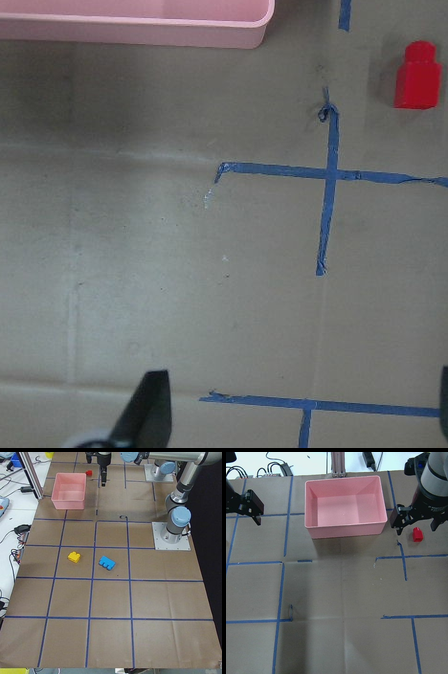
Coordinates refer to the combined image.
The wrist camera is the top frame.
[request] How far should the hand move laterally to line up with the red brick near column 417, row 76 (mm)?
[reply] Probably 118 millimetres to the right.
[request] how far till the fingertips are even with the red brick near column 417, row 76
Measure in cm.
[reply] Around 25.1 centimetres forward.
